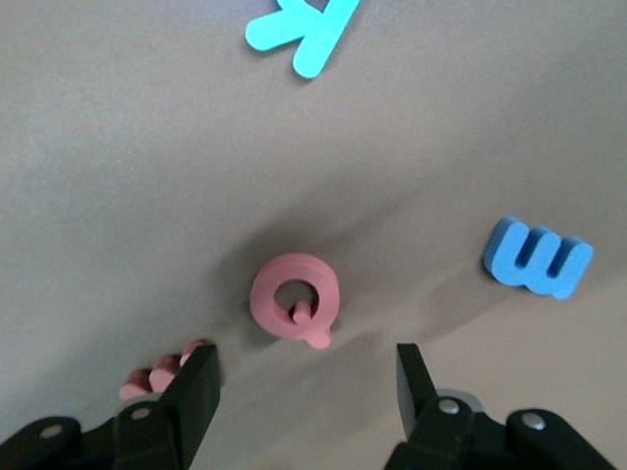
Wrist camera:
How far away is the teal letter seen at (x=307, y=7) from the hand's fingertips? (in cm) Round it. 12 centimeters
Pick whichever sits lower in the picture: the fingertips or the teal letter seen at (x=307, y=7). the fingertips
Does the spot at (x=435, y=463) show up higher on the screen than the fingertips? no
